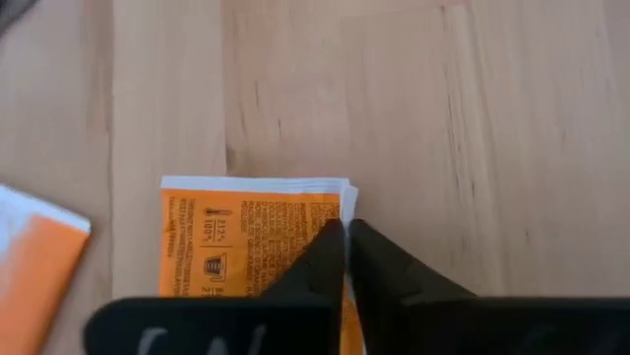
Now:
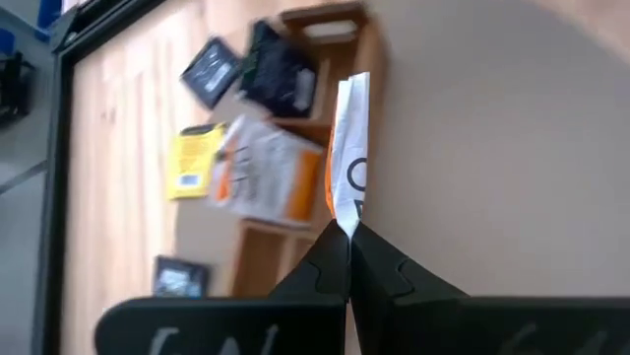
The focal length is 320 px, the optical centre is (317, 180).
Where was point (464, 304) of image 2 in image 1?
on the gripper
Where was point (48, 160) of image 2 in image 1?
out of view
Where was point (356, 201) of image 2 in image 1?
moved
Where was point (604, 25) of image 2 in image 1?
out of view
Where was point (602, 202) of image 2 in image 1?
out of view
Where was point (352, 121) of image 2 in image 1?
moved
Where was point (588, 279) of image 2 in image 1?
out of view
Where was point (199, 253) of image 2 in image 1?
out of view
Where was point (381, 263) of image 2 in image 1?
on the gripper
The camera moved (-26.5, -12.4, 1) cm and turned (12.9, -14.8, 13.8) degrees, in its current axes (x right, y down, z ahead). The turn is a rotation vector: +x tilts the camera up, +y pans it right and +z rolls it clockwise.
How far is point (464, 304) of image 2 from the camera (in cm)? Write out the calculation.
Match in image 1: it moves with the camera, so can't triangulate
Estimated depth ≈ 3.7 cm
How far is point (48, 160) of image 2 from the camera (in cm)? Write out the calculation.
Match in image 1: out of view, so can't triangulate
Estimated depth ≈ 41.3 cm
